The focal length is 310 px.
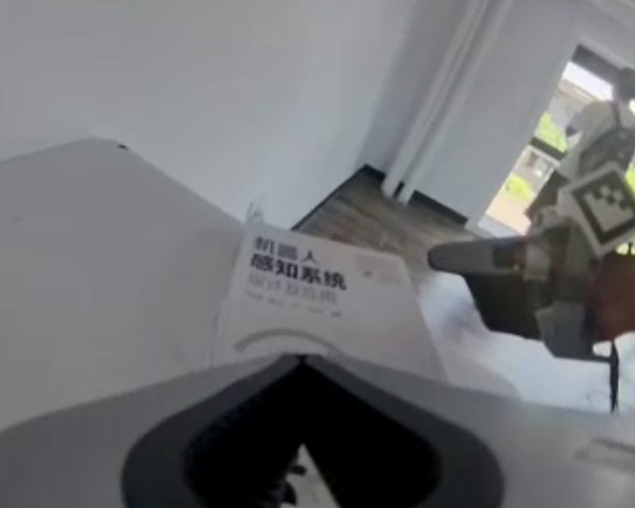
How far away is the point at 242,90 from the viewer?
0.569 metres

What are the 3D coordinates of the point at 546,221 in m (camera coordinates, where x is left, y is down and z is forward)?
(-0.187, -0.022, 0.227)

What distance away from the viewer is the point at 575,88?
153.0 centimetres

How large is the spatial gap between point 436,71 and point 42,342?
2.117m

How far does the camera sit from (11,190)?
226mm

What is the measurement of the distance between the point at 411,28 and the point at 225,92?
140.5 cm

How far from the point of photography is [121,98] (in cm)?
34.0

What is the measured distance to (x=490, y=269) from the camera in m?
0.246

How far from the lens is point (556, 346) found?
0.227 meters

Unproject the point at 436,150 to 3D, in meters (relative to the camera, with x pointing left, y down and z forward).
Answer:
(-0.780, -0.654, 1.912)

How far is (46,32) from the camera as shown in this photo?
0.203 m

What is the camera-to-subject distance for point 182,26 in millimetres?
350

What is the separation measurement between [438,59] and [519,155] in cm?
80.9

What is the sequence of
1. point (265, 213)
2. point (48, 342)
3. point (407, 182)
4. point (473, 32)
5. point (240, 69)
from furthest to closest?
point (407, 182)
point (473, 32)
point (265, 213)
point (240, 69)
point (48, 342)

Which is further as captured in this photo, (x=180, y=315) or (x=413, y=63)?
(x=413, y=63)

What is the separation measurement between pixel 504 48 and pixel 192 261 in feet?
6.975

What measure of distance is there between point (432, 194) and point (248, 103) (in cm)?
178.6

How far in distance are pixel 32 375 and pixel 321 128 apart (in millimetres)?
1082

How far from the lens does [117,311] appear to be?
0.216 meters

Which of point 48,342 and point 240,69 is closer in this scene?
point 48,342

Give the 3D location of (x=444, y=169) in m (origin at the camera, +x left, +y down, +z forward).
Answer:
(-0.865, -0.554, 2.004)

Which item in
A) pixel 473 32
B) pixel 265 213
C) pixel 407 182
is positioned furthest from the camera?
pixel 407 182

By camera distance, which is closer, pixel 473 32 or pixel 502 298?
pixel 502 298
